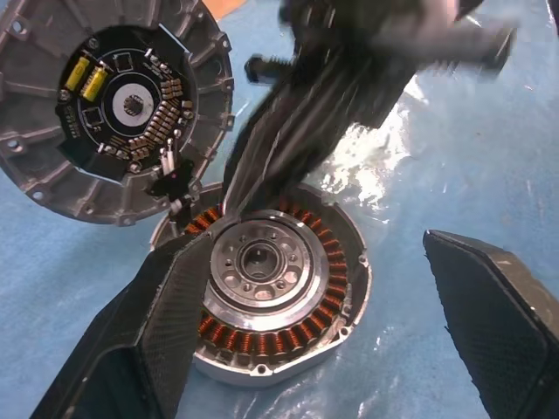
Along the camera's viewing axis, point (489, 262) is 7.4 centimeters out.
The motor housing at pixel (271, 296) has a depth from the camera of 14.0 centimeters.
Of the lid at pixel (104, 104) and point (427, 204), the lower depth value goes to the lid at pixel (104, 104).
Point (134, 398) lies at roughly 6.1 centimeters from the camera.
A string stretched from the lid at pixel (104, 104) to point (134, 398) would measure 9.9 centimeters.
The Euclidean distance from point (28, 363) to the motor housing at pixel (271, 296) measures 10.7 centimeters.
